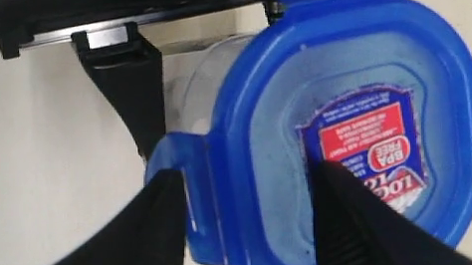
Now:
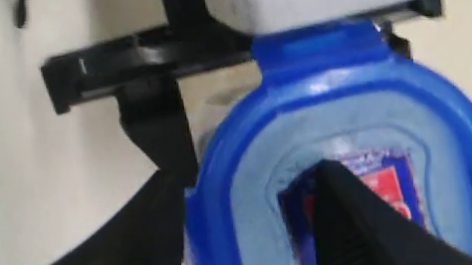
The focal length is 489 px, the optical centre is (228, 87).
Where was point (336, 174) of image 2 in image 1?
on the gripper
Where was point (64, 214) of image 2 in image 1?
[15, 145]
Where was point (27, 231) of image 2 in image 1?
out of view
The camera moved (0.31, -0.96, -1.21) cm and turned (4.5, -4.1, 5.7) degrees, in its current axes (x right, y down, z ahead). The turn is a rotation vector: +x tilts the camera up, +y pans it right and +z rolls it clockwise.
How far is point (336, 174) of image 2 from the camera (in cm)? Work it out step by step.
In image 1: it moves with the camera, so can't triangulate
Depth by eye ≈ 10.7 cm
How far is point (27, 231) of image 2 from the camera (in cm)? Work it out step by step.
In image 1: out of view, so can't triangulate
Depth by eye ≈ 26.7 cm
